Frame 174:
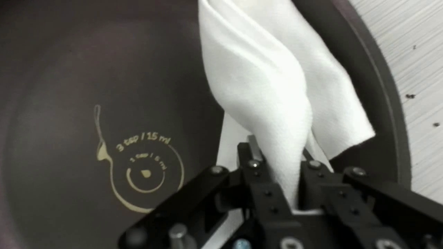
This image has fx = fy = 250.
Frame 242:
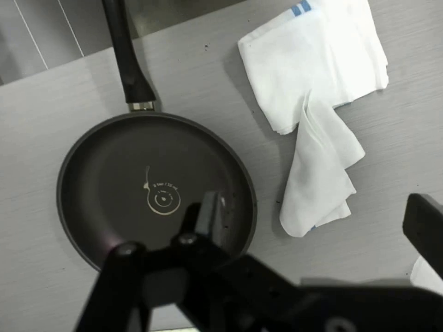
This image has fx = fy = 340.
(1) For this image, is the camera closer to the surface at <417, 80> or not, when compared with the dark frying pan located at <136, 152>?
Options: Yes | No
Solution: Yes
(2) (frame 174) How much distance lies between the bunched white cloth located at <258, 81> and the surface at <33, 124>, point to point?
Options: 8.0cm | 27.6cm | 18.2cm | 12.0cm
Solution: 18.2cm
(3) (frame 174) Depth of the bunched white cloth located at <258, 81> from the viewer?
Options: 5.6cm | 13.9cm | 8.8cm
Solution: 13.9cm
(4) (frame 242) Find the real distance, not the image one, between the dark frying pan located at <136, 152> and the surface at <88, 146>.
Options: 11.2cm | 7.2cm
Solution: 7.2cm
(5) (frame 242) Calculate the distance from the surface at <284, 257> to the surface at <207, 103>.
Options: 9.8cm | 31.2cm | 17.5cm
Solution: 31.2cm
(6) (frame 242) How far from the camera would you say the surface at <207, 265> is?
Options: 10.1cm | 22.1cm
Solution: 10.1cm
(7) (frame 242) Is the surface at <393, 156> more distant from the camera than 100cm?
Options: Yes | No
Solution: No
